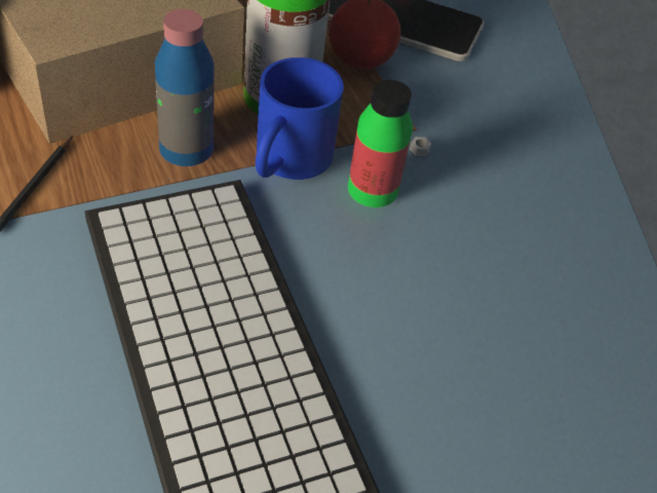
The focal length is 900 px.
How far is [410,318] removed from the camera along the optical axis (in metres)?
0.686

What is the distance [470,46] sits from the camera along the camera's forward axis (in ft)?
2.974

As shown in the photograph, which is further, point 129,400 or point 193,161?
point 193,161

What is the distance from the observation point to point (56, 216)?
717mm

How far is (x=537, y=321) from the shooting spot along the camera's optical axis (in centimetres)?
69.7

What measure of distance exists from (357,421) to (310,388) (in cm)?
4.1

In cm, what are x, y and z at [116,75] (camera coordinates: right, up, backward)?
(-18.0, 14.5, -75.5)

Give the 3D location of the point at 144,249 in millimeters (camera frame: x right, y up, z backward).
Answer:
(-141, -2, -682)

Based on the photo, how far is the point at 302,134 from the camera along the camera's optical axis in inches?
28.75

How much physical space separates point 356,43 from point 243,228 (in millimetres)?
236

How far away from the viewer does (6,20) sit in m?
0.738

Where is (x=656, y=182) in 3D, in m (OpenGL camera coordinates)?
(0.679, 0.133, -1.877)

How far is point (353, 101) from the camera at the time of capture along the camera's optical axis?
2.774ft

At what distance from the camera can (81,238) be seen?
70.5 centimetres

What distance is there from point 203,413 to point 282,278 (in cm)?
13.1

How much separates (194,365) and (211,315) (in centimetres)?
4.5

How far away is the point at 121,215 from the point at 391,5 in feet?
1.307

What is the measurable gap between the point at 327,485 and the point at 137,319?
182 mm

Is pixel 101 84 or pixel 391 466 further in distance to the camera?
pixel 101 84

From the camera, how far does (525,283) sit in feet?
2.366
